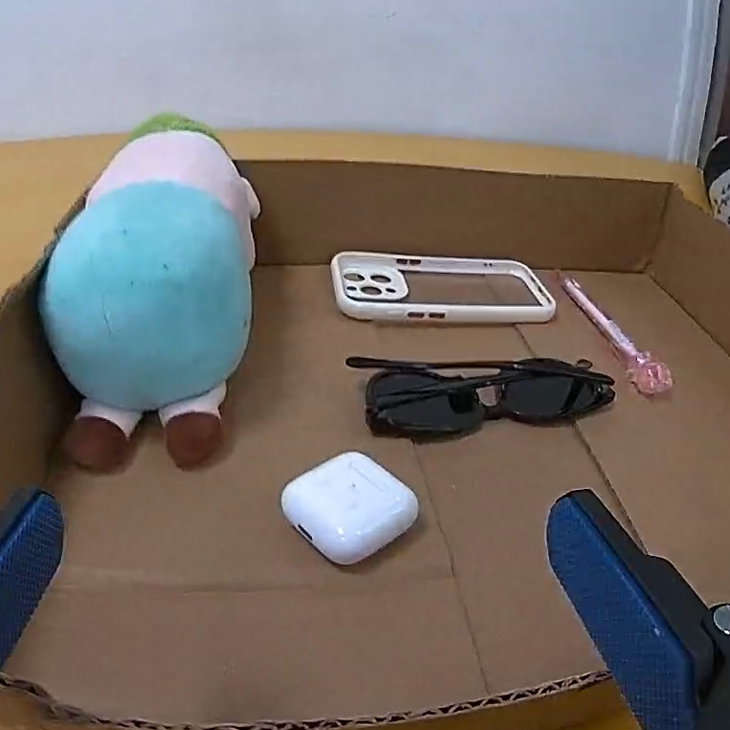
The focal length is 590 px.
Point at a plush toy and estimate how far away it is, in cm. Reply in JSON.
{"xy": [151, 311], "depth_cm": 22.8}
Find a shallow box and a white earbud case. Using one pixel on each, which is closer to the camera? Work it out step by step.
Shallow box: at (468, 207), depth: about 40.7 cm
White earbud case: at (349, 507), depth: about 20.3 cm
Comparison: 20.3 < 40.7
Closer to the camera: white earbud case
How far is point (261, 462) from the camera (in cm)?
25.3
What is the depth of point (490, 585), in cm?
19.9
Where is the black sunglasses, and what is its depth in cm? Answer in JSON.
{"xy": [555, 394], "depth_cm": 29.0}
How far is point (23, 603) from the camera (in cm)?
8.6
